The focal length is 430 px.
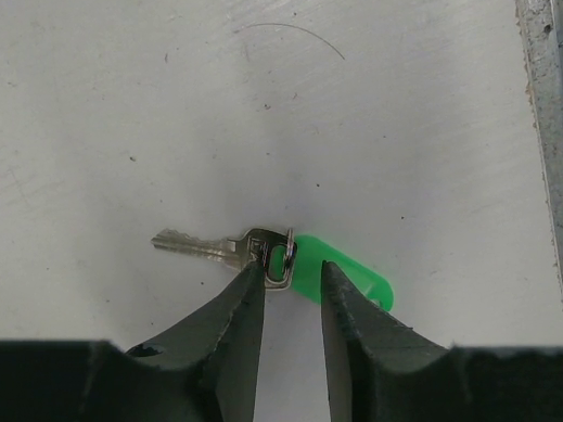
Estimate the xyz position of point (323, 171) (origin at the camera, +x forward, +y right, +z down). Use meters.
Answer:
(0.143, 0.014, -0.013)

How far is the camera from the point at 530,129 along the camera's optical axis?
13.3 cm

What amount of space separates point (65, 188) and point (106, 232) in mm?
21

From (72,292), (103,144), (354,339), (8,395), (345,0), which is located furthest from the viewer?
(72,292)

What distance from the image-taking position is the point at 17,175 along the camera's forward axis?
5.95 inches

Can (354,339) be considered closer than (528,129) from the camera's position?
Yes

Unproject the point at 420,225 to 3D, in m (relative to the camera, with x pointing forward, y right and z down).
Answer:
(0.147, 0.049, 0.005)

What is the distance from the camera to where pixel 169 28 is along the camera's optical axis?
0.130m

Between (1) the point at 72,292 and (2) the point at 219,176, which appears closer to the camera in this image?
(2) the point at 219,176

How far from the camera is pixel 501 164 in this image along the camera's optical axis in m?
0.138

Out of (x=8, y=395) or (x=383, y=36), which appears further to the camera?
(x=383, y=36)

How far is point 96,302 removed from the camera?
0.168m

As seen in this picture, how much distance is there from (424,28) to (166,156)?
0.298 feet

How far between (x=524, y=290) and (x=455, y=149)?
0.203 feet

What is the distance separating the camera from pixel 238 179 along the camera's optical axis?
0.146 meters

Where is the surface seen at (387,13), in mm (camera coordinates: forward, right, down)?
(125, 31, -58)

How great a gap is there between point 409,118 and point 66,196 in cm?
12.1

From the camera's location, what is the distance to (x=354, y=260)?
153mm

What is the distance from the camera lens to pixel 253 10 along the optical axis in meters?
0.127

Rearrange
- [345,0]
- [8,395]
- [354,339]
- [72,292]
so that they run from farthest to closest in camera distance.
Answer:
1. [72,292]
2. [345,0]
3. [354,339]
4. [8,395]

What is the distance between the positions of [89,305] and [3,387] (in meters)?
0.149

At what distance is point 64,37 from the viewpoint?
133mm

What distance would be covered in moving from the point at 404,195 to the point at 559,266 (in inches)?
2.51
